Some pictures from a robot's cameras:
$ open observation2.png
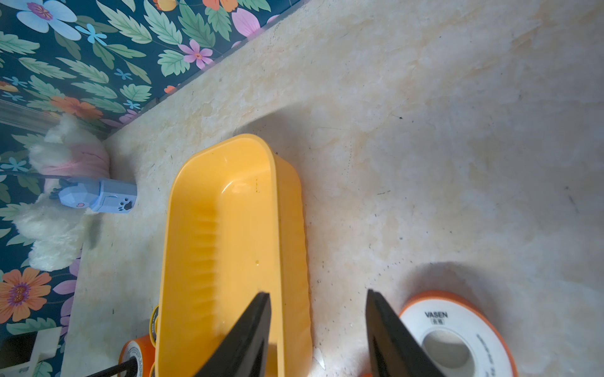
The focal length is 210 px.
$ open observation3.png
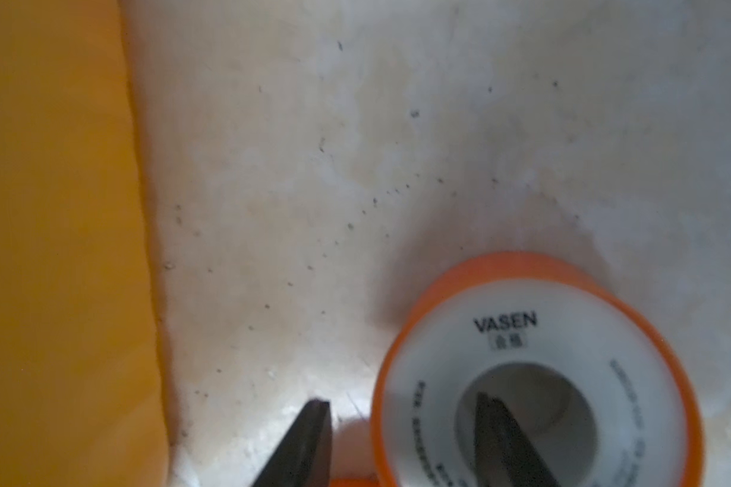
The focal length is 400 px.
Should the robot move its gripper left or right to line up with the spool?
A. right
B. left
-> A. right
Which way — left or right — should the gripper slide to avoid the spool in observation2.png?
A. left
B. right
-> A. left
